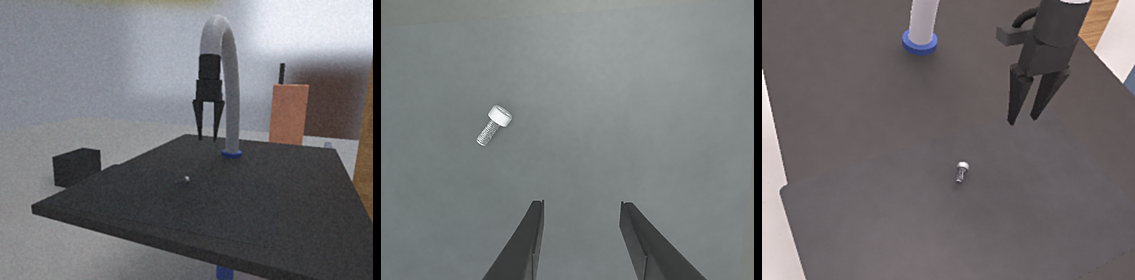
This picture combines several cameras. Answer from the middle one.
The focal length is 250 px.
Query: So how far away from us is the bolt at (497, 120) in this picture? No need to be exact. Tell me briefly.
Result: About 0.25 m from the camera.
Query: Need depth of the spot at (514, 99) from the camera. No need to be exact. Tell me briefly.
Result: It's roughly 0.27 m from the lens.
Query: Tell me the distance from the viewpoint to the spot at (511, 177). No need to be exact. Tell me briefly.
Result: 0.30 m, roughly.
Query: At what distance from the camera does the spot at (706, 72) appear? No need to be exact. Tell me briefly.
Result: Depth: 0.27 m.
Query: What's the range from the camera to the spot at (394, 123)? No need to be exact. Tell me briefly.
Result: Roughly 0.28 m from the viewpoint.
